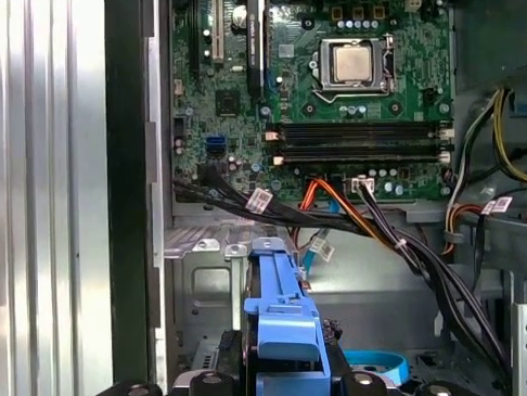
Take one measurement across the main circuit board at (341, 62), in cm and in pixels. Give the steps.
Actual size ≈ 24.2 cm
Edges: (172, 62), (449, 62)
Apparent size = 449 − 172 = 277 px
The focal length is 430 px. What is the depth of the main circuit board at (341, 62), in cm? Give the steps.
Distance from the camera = focal length × actual size / apparent size = 430 × 24.2 / 277 = 37.6 cm
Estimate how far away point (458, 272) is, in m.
0.336
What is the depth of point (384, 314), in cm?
39.4
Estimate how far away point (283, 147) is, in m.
0.362
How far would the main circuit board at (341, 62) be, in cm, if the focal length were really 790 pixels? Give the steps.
Distance from the camera = focal length × actual size / apparent size = 790 × 24.2 / 277 = 69.0 cm
